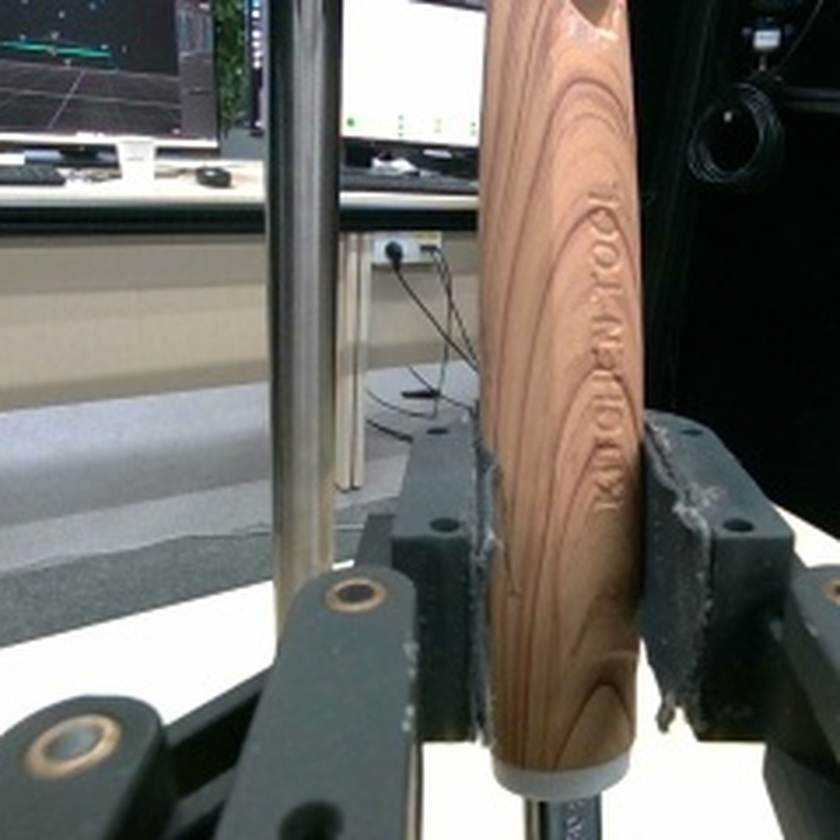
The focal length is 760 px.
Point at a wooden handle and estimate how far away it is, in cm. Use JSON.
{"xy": [561, 239], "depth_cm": 9.4}
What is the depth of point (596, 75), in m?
0.094
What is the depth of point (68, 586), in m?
1.537
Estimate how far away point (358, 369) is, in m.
1.824
